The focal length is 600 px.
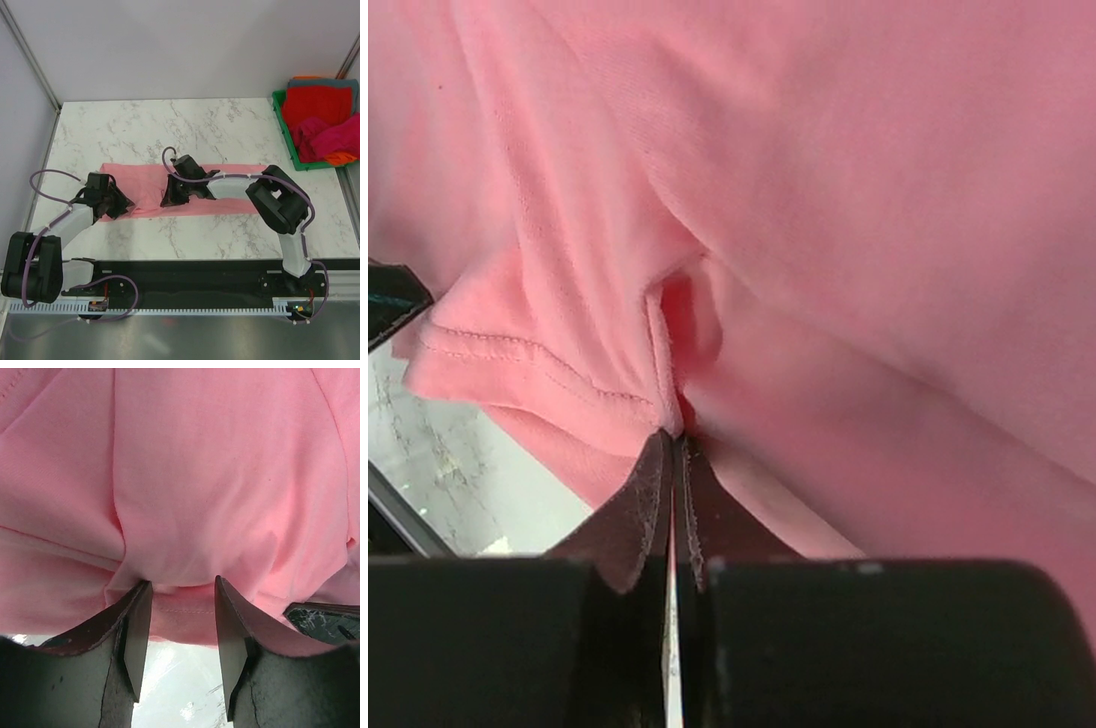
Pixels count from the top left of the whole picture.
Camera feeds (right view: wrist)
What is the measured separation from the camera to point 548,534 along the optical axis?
23.1cm

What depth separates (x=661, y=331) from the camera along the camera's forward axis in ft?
0.415

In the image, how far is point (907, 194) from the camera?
0.096 metres

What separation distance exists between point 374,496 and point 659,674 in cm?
37.8

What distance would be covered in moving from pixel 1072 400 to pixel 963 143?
0.136 feet

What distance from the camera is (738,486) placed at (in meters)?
0.141

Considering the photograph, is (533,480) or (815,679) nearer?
(815,679)

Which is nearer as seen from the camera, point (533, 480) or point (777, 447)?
point (777, 447)

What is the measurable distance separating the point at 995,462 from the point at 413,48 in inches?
7.10

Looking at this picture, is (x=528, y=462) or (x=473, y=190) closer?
(x=473, y=190)

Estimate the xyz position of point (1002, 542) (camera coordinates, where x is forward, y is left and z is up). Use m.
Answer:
(0.111, -0.049, -0.032)

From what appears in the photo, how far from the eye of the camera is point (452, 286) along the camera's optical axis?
0.589 ft

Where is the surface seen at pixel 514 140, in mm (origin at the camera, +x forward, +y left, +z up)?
(138, 52, 54)

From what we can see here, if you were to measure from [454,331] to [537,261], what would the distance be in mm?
54

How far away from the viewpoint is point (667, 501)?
0.100 m

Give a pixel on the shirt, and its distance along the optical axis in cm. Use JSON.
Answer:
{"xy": [882, 227], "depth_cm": 9.9}

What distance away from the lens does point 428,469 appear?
287 millimetres

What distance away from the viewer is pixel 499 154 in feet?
0.491
